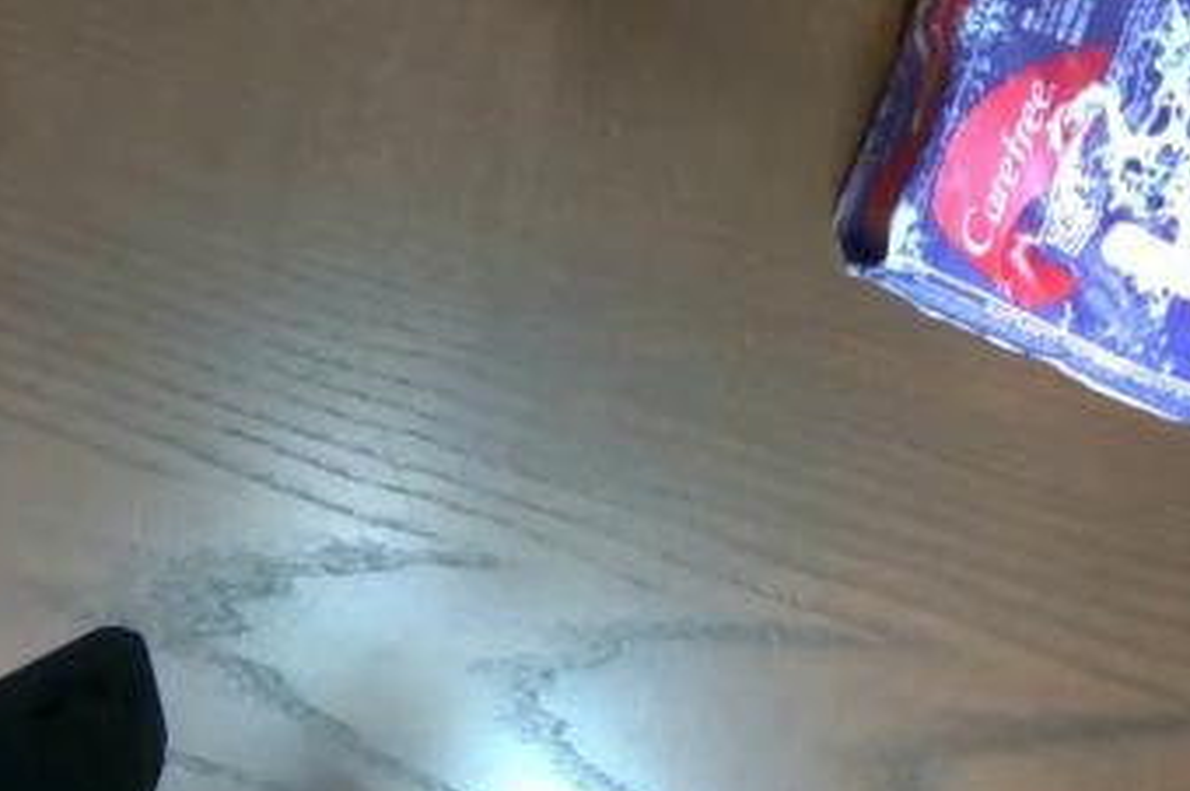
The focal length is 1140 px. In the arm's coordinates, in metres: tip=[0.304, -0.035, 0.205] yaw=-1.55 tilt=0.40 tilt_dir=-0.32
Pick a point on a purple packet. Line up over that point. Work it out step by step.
Purple packet: at (1121, 183)
Going straight down, the gripper lands at: (583, 354)
Error right in the image ≈ 0.121 m
Error up in the image ≈ 0.046 m
Image right, in the arm's axes = (cos(yaw), sin(yaw)) = (cos(-1.55), sin(-1.55)) = (0.021, -1.000)
Image up, in the arm's axes = (-sin(yaw), cos(yaw)) = (1.000, 0.021)
Move = error right × image right + error up × image up = 0.121 × (0.021, -1.000) + 0.046 × (1.000, 0.021) = (0.049, -0.120) m
Goal = tip + move = (0.304, -0.035) + (0.049, -0.120) = (0.353, -0.155) m
Length of the move = √(0.049² + (-0.120)²) = 0.130 m
Lined up before the move (within 0.02 m)? 0.130 ≥ 0.02, so no
